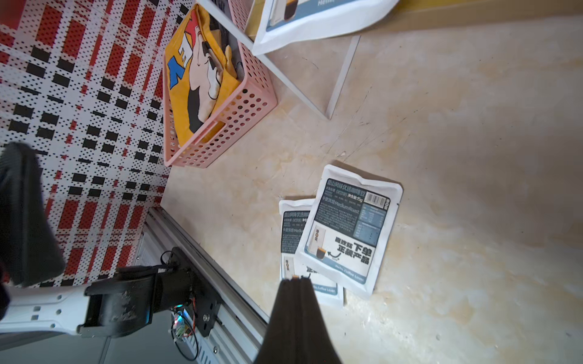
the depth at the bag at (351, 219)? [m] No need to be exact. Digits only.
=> 0.24
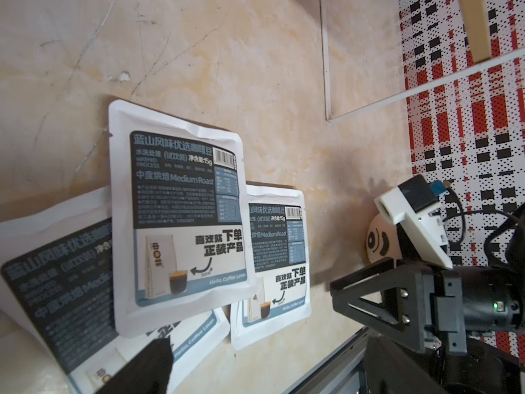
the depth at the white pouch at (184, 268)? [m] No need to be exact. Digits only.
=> 0.15
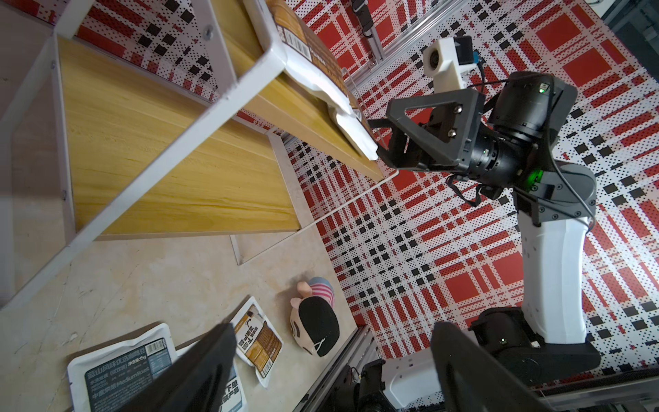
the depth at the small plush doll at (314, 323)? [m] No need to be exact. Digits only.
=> 0.47
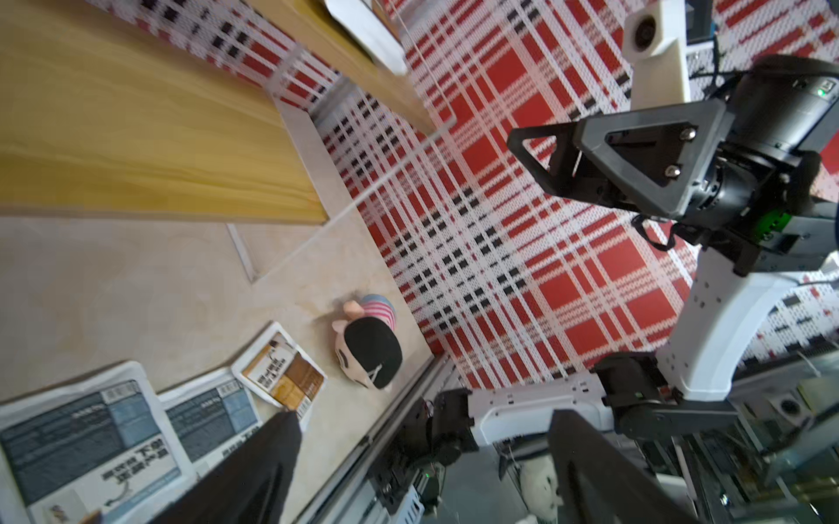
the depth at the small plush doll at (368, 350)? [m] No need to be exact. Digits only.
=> 0.46
